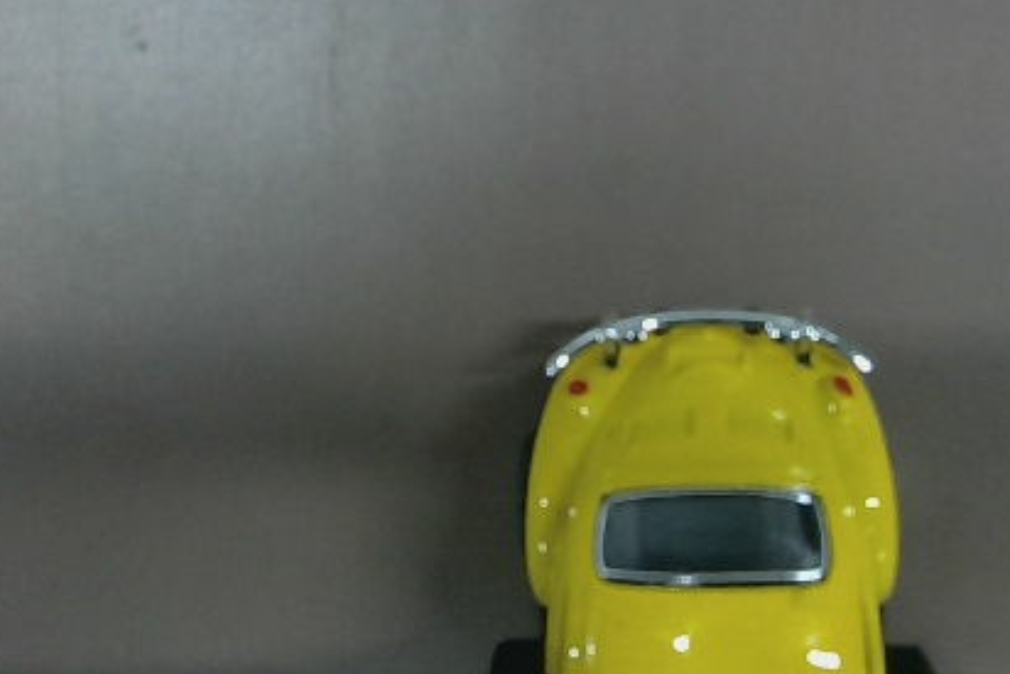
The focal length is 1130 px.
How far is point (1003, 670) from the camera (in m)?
0.163
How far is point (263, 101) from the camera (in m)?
0.159
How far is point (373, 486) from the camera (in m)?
0.165
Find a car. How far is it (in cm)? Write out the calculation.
Position in the image: (709, 572)
Edges: (538, 599), (886, 599)
Span in the image = 886 − 538 = 348 px
Actual span ≈ 4.2 cm
Depth = focal length × actual span ÷ span in the image = 1130 × 4.2 ÷ 348 = 13.6 cm
